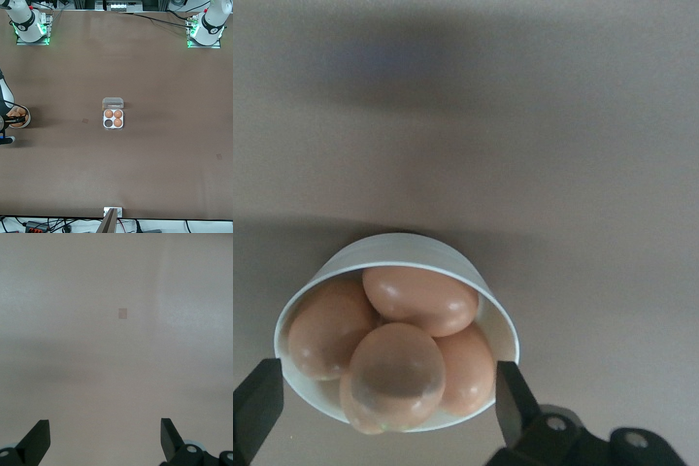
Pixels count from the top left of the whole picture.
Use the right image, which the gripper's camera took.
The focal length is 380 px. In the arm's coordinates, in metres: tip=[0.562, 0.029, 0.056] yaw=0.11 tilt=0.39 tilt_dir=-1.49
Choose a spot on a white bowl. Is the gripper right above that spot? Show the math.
White bowl: at (396, 255)
Spot straight below the gripper: (393, 371)
Gap right in the image ≈ 0.001 m
Gap up in the image ≈ 0.044 m
Image right, in the arm's axes = (cos(yaw), sin(yaw)) = (cos(0.11), sin(0.11)) = (0.994, 0.110)
Image up, in the arm's axes = (-sin(yaw), cos(yaw)) = (-0.110, 0.994)
Move = gap right × image right + gap up × image up = 0.001 × (0.994, 0.110) + 0.044 × (-0.110, 0.994) = (-0.004, 0.044) m
New position = tip + move = (0.562, 0.029) + (-0.004, 0.044) = (0.558, 0.073) m
Length of the move = √((-0.004)² + 0.044²) = 0.044 m
Lined up (within 0.02 m)? 0.044 ≥ 0.02, so no
